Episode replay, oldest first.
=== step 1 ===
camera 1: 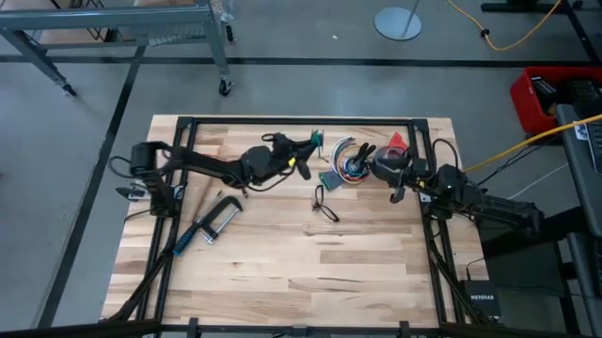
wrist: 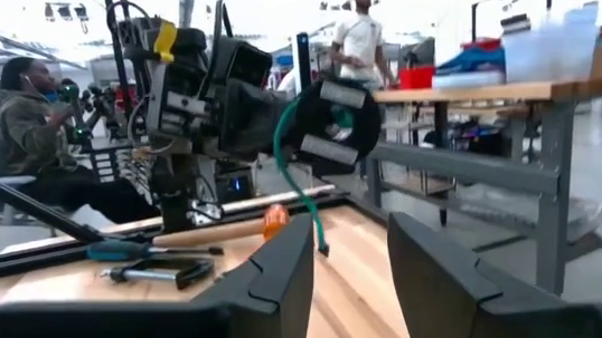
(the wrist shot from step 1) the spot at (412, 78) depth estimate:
1.7 m
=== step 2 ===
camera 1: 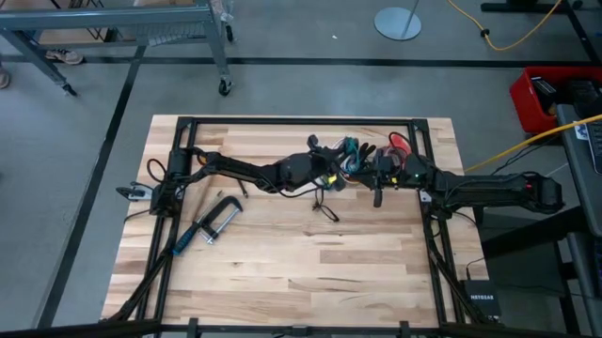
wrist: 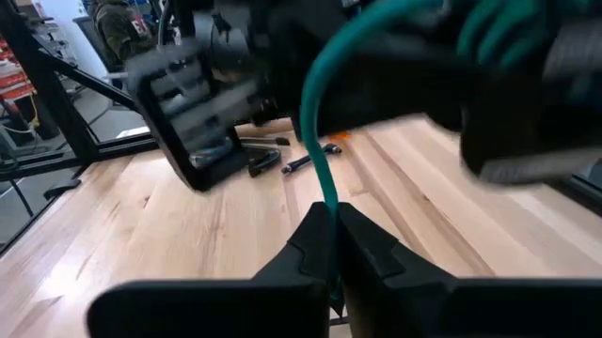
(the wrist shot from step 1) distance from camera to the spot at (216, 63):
0.4 m
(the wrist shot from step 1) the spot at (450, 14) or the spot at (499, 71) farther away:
the spot at (450, 14)
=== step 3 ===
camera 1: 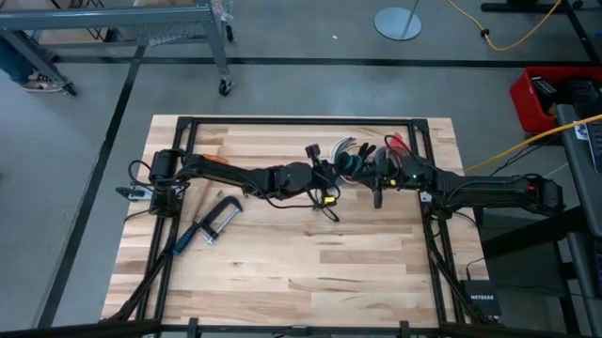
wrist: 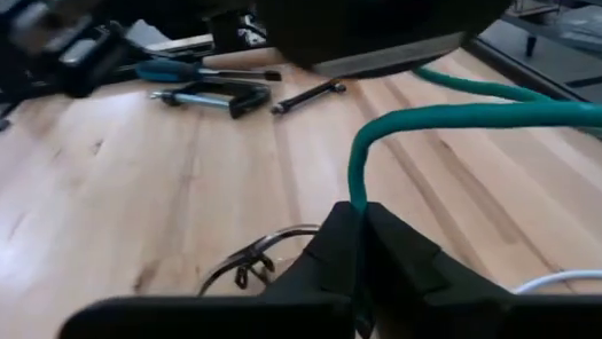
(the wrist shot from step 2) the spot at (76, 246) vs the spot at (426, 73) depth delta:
0.3 m
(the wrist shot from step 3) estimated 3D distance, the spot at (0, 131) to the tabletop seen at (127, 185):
0.3 m
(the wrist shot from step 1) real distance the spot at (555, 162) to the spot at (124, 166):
2.4 m
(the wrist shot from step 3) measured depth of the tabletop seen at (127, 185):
0.4 m
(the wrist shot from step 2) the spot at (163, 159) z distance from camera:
0.6 m
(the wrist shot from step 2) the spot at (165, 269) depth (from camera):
0.4 m
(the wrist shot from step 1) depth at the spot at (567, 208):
1.2 m
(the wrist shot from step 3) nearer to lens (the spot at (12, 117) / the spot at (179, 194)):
the spot at (179, 194)
